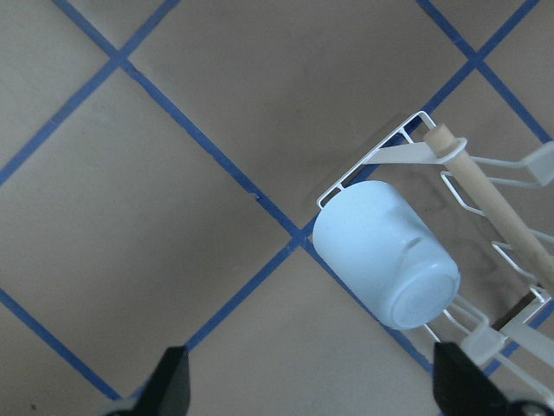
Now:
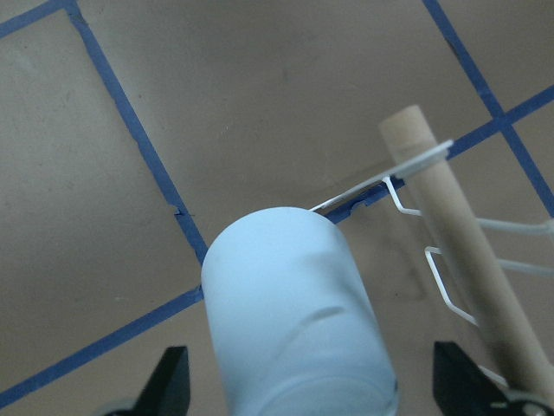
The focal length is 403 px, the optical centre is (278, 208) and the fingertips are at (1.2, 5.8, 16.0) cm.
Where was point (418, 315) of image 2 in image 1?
[444, 218]
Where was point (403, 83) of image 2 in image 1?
[396, 51]
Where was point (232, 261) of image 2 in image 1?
[340, 226]
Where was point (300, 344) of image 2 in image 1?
[406, 263]
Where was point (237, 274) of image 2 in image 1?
[349, 235]
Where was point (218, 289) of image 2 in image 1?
[337, 244]
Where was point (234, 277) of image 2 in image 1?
[347, 238]
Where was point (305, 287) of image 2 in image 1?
[395, 231]
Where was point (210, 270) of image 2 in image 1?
[323, 237]
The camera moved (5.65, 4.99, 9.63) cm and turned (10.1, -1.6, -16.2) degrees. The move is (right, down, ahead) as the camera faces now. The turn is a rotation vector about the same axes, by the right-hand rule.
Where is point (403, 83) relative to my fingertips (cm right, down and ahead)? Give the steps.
Same point in image 1: (396, 51)
Lens distortion: small
Corrected for the turn = (396, 51) rotated by (-10.1, 1.6, 16.2) degrees = (431, 165)
Shift in y = 165 − 83 = 82 px
Pixels from centre = 165 − 208 = -43 px
Depth = (focal length × move down − pixels from centre × move ahead) ÷ shift = (403 × 4.99 − (-43) × 9.63) ÷ 82 = (2010.97 − (-414.09)) ÷ 82 = 2425.06 ÷ 82 = 29.6 cm
Right of the camera = (x − centre x) × depth ÷ focal length = (403 − 278) × 29.6 ÷ 403 = 9.2 cm
Down from the camera = (y − centre y) × depth ÷ focal length = (83 − 208) × 29.6 ÷ 403 = -9.2 cm
From the fingertips = (right, down, depth) − fingertips = (9.2, -9.2, 29.6) − (1.2, 5.8, 16.0) = (8.0, -15.0, 13.6) cm
Between the fingers? no
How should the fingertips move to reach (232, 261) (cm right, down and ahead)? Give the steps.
Same point in image 1: (340, 226)
Lens distortion: small
Corrected for the turn = (340, 226) rotated by (-10.1, 1.6, 16.2) degrees = (335, 317)
Shift in x = 335 − 232 = 103 px
Pixels from centre = 335 − 278 = 57 px
Depth = (focal length × move right − pixels from centre × move ahead) ÷ shift = (403 × 5.65 − 57 × 9.63) ÷ 103 = (2276.95 − 548.91) ÷ 103 = 1728.04 ÷ 103 = 16.8 cm
Right of the camera = (x − centre x) × depth ÷ focal length = (232 − 278) × 16.8 ÷ 403 = -1.9 cm
Down from the camera = (y − centre y) × depth ÷ focal length = (261 − 208) × 16.8 ÷ 403 = 2.2 cm
From the fingertips = (right, down, depth) − fingertips = (-1.9, 2.2, 16.8) − (1.2, 5.8, 16.0) = (-3.1, -3.6, 0.8) cm
Between the fingers? no
